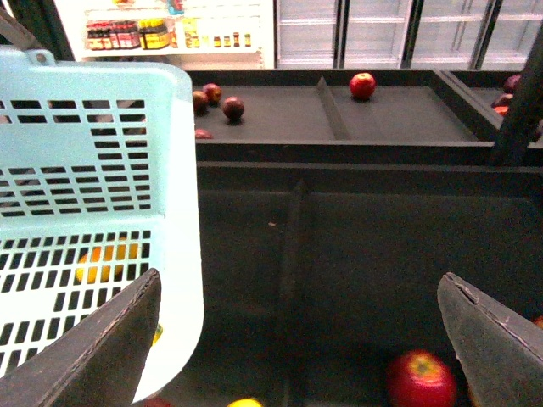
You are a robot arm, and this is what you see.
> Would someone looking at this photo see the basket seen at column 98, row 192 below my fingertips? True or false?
False.
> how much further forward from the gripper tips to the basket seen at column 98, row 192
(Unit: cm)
Looks like 27.1 cm.
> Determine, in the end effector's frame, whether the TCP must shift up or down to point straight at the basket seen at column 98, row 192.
In the end effector's frame, pointing straight at the basket seen at column 98, row 192 requires the gripper to move down.
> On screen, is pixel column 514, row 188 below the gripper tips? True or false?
False.
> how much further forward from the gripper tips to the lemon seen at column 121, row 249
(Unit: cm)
Looks like 23.2 cm.
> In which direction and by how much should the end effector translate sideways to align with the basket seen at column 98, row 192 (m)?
Roughly 0.210 m to the left for the basket seen at column 98, row 192.
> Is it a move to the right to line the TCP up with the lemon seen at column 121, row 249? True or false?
False
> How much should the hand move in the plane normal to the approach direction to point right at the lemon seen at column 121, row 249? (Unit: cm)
The in-plane displacement from the gripper axis to the lemon seen at column 121, row 249 amounts to 18.0 cm to the left and 16.4 cm down.
